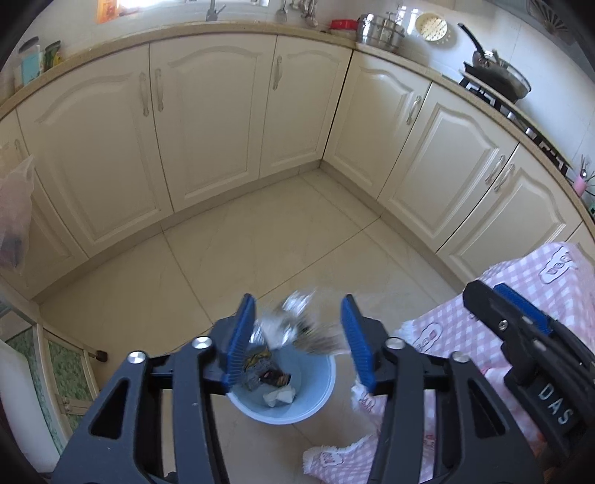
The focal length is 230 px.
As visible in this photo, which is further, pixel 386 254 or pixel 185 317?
pixel 386 254

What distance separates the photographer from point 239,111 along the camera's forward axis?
28.47 inches

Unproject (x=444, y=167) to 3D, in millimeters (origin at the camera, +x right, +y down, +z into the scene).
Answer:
(604, -308, 769)

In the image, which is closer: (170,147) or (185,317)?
(170,147)

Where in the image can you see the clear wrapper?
[294, 327]

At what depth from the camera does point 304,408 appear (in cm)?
42.5

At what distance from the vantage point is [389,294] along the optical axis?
899 mm

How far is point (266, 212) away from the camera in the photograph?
105.6 cm

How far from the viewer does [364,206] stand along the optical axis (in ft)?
3.999

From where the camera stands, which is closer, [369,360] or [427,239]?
[369,360]

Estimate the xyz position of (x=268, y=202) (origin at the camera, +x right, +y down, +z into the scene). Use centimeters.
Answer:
(-14.0, -19.3, 109.9)

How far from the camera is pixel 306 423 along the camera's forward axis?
55.1 centimetres

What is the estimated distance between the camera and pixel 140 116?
485mm

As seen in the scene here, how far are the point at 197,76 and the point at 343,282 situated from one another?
0.907m

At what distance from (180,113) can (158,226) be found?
1.591 feet

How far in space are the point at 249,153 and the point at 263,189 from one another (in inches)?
10.23

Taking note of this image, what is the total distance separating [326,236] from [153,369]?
989mm

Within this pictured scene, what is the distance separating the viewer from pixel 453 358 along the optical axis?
0.198 feet
